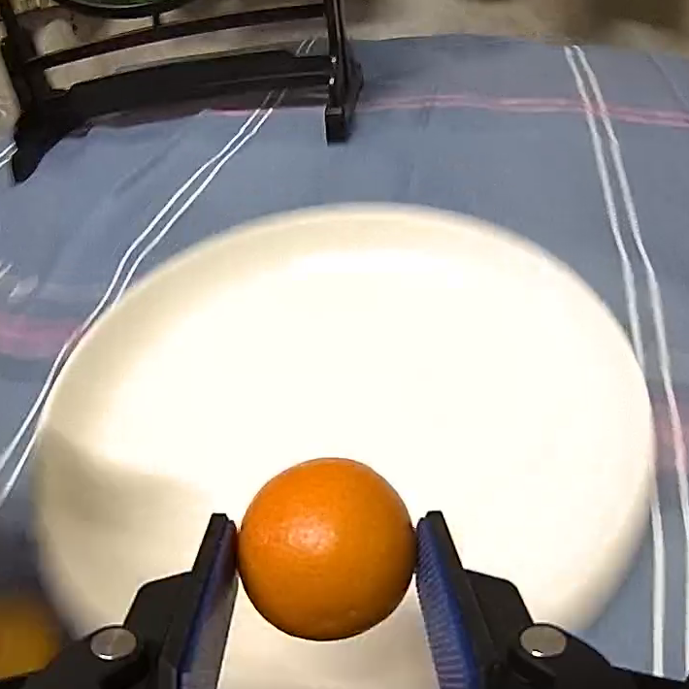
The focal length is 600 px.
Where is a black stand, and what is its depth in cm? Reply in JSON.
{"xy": [49, 114], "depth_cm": 55.6}
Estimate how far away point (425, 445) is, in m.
0.244
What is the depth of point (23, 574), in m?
0.227
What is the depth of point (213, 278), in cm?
31.3
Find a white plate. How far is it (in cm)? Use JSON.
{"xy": [427, 346], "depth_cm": 28.0}
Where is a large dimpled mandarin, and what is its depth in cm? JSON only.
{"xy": [325, 548], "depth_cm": 10.9}
